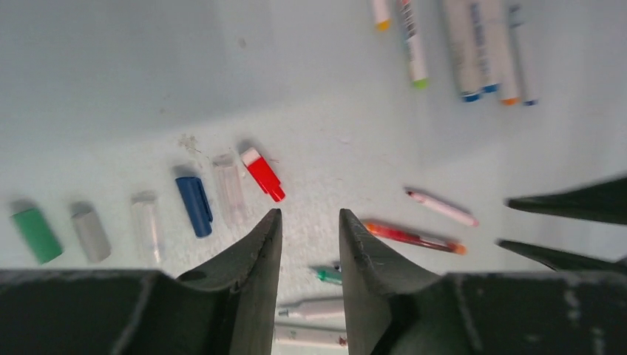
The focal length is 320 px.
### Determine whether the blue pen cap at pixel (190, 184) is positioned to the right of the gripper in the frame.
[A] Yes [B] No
B

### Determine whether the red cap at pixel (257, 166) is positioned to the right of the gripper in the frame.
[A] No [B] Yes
A

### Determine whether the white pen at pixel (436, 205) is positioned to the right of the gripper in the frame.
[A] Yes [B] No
A

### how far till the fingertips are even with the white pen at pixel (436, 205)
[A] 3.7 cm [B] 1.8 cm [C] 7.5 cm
C

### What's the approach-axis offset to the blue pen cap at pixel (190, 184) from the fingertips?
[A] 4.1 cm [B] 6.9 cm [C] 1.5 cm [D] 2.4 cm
A

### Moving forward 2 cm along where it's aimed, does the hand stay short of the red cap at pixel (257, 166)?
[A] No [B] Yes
B

